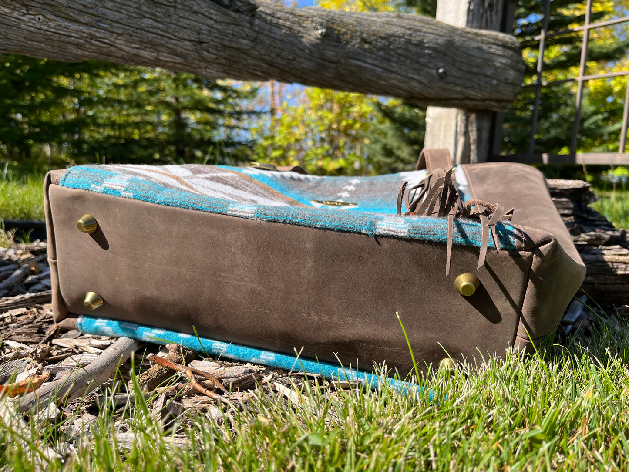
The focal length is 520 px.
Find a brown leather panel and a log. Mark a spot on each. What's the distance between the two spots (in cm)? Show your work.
Brown leather panel: at (283, 284), depth ≈ 39.5 cm
Log: at (80, 377), depth ≈ 37.3 cm
Offset across the image ≈ 15.9 cm
Depth offset = 39.5 − 37.3 = 2.2 cm
Total distance = √(offset across the image² + depth offset²) = √(15.9² + 2.2²) = 16.1 cm
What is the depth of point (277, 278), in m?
0.396
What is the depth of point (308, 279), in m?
0.389
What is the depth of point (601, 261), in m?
0.569
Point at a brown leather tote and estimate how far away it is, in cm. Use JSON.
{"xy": [316, 255], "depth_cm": 38.5}
